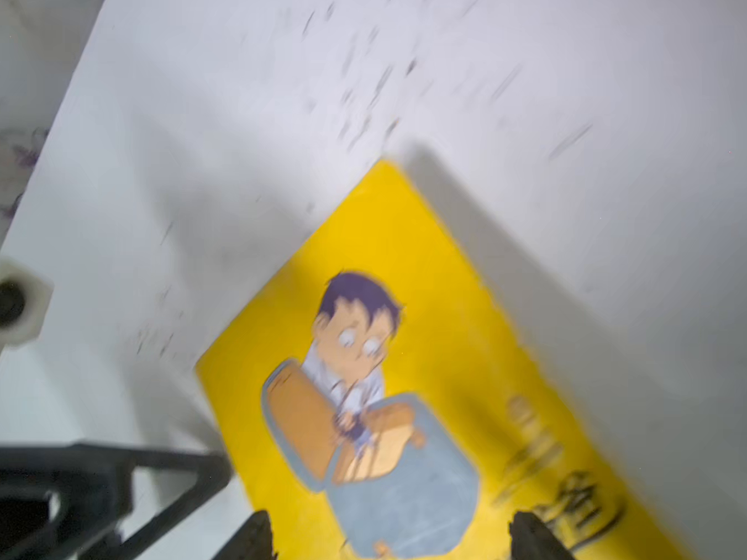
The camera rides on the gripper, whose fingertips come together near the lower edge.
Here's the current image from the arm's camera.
Quick one: fingertip distance to the yellow book at [400, 430] (centimetres)? Answer in a sentence.

From the end effector fingertips to the yellow book at [400, 430] it is 5.0 cm.

